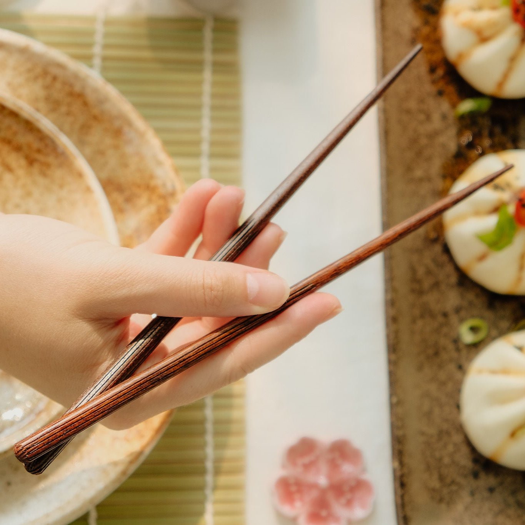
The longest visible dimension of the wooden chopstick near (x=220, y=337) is 220 mm.
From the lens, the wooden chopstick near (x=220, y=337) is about 320 mm away.
